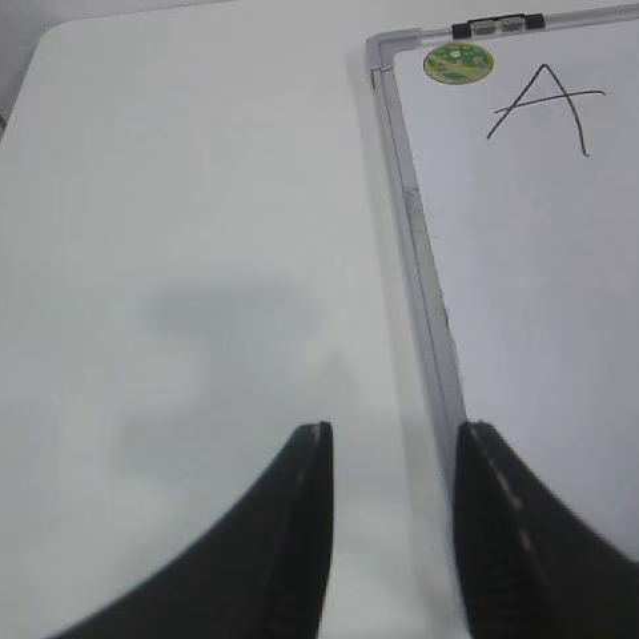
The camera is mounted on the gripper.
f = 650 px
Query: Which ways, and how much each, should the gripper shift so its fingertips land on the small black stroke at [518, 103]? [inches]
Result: 4 inches to the right, then 1 inch up, then 16 inches forward
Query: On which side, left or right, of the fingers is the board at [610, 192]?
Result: right
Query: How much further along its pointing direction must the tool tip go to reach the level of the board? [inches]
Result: 13 inches
